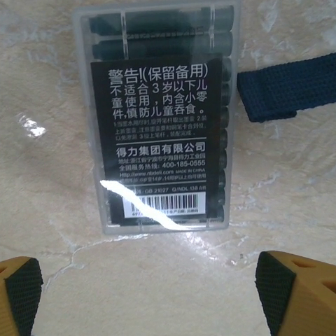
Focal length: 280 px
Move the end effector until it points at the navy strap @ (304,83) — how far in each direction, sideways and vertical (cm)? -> right by 5.7, then up by 5.6
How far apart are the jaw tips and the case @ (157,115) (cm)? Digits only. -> 5.5
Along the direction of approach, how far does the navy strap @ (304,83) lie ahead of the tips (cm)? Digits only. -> 3.7
